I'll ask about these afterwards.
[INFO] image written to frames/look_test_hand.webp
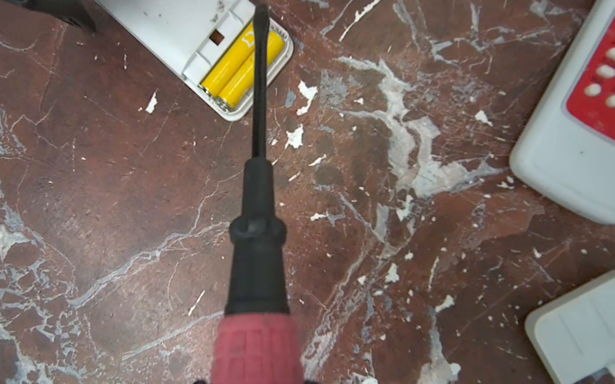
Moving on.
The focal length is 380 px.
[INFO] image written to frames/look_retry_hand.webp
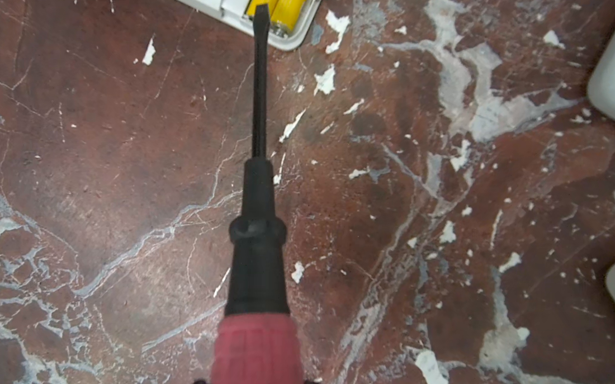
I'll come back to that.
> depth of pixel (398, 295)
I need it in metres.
0.178 m
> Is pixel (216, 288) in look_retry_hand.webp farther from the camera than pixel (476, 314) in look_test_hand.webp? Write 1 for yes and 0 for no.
0
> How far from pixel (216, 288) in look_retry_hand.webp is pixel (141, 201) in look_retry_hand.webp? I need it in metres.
0.052 m
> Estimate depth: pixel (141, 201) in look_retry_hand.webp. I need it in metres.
0.171 m
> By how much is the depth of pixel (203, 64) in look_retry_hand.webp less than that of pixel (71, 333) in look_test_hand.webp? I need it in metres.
0.026 m
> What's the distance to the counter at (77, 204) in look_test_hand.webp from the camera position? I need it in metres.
0.199 m
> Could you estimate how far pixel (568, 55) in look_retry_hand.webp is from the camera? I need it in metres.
0.176 m
